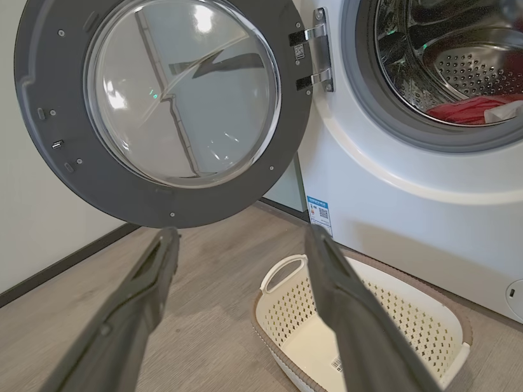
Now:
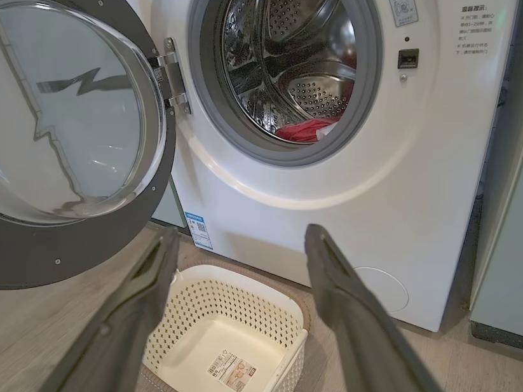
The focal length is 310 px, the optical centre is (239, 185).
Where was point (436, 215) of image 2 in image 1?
out of view
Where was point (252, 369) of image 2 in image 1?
hidden
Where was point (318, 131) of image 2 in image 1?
[488, 112]
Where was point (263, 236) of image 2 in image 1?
[401, 229]
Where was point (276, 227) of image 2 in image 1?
[421, 221]
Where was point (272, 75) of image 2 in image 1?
[416, 47]
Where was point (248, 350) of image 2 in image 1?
hidden
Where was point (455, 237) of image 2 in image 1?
out of view
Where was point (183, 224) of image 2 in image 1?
[302, 208]
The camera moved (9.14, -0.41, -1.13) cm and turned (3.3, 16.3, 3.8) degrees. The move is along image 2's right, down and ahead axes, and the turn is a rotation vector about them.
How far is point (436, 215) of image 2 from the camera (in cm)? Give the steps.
In image 1: out of view, so can't triangulate
Depth ≈ 44.1 cm
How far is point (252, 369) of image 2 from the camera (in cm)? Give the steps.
In image 1: hidden, so can't triangulate
Depth ≈ 56.5 cm
